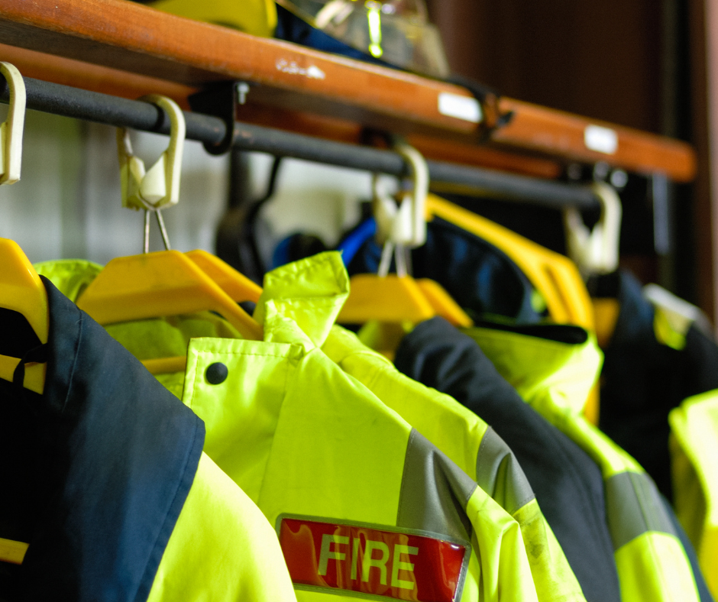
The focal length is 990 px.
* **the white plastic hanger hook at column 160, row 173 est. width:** 5.0 cm
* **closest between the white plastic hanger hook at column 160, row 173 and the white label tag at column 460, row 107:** the white plastic hanger hook
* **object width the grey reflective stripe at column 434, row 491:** 5.3 cm
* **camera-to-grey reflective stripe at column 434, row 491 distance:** 69.0 cm
